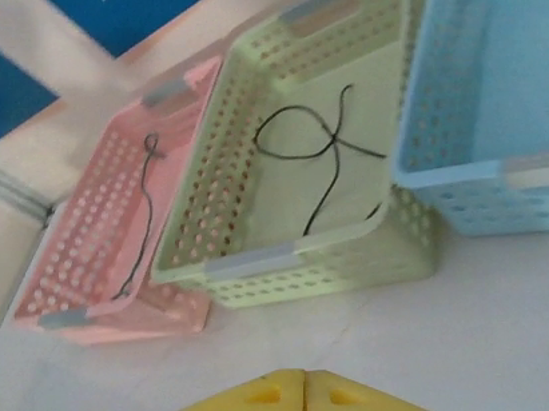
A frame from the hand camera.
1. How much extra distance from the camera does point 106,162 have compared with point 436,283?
About 0.32 meters.
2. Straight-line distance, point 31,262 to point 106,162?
About 0.30 meters.
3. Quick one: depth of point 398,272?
About 0.34 meters.
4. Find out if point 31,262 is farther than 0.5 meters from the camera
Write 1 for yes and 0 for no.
1
